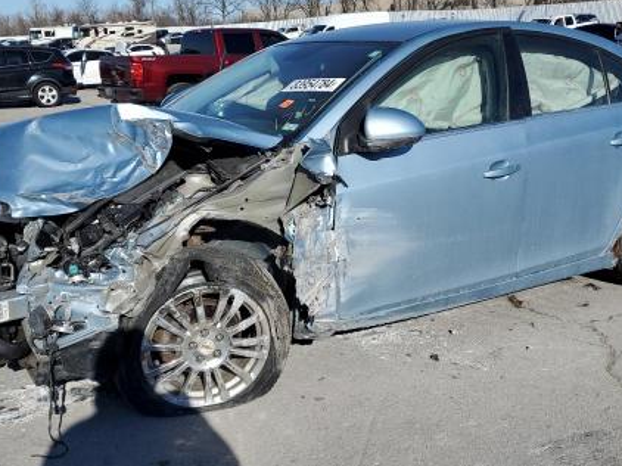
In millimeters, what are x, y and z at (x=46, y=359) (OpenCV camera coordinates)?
(-1135, 541, 3403)

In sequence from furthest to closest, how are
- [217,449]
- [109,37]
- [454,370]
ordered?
[109,37] > [454,370] > [217,449]

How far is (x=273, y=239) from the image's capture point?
385cm

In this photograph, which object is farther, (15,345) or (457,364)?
(457,364)

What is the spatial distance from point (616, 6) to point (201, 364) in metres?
41.1

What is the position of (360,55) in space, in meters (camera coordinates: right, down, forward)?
(0.27, -0.96, 4.33)

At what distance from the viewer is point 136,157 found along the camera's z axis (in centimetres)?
373

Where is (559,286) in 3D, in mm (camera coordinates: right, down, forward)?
(1692, 367, 5432)

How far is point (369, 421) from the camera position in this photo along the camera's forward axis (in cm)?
363

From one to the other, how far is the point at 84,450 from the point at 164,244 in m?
0.95

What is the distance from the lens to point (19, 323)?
11.8 feet

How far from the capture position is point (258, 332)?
12.2ft

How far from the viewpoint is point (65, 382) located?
11.9 feet

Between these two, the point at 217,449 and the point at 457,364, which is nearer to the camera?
the point at 217,449

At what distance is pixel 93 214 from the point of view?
363 centimetres

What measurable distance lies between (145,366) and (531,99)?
254 centimetres

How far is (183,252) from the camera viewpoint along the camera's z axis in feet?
11.8

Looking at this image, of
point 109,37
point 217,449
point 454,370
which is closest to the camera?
point 217,449

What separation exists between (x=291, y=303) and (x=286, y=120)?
3.08 feet

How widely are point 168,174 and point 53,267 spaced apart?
72 cm

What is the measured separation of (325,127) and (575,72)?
6.03 feet

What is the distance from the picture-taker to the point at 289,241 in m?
3.79
